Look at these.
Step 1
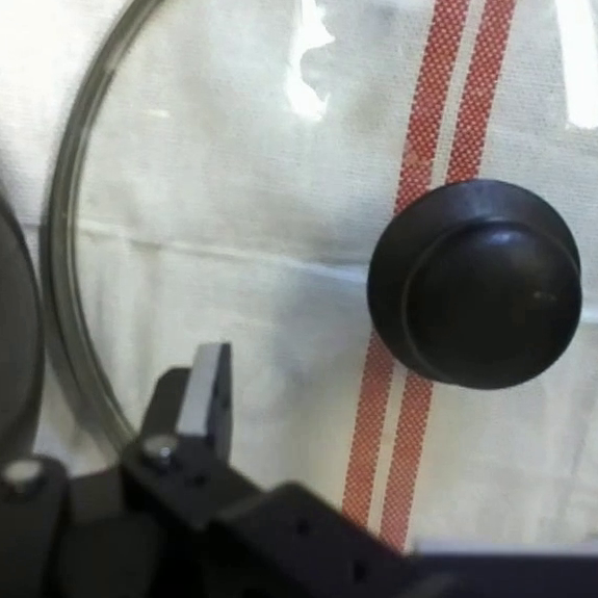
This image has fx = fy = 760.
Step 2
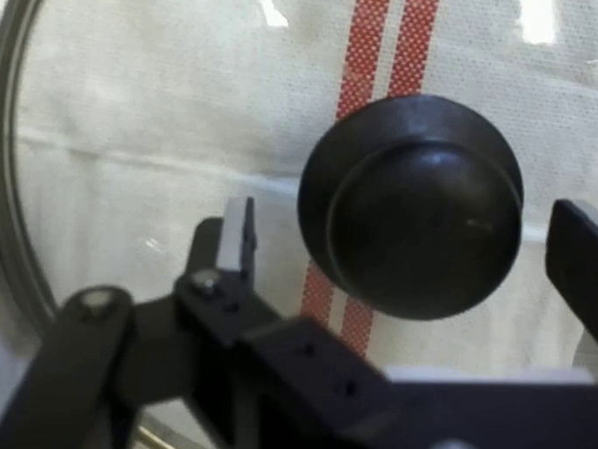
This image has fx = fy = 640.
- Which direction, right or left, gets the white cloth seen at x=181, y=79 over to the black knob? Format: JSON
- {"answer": "right"}
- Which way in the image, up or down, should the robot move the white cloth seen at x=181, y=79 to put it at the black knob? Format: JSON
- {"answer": "down"}
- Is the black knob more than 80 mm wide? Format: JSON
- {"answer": false}
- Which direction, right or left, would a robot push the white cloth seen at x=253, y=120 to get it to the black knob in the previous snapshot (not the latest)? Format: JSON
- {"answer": "right"}
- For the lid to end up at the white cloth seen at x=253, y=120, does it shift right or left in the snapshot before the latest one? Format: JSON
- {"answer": "left"}
